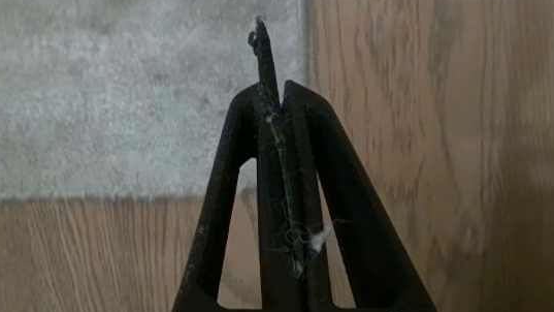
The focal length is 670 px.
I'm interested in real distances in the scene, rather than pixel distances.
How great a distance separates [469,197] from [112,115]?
0.29 m

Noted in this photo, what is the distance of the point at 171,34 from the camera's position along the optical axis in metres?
0.48

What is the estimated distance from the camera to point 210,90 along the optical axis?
498 millimetres

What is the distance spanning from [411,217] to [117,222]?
0.800 ft

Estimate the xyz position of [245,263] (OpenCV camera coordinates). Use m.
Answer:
(-0.029, 0.090, 0.568)

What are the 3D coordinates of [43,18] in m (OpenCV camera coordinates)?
(-0.174, -0.102, 0.481)

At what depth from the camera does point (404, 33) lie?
512mm

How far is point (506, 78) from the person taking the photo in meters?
0.53

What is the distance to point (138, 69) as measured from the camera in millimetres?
493

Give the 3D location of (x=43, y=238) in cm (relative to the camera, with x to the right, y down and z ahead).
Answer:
(-19.9, 6.9, 55.6)

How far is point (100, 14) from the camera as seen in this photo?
1.578ft

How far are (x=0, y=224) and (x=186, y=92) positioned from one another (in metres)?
0.20

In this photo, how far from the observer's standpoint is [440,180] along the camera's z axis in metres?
0.55

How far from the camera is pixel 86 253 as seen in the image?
22.14 inches

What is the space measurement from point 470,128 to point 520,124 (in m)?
0.04

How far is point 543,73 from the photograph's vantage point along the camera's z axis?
527 mm

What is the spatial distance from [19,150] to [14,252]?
10.1 centimetres

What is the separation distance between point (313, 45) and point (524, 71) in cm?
16.4
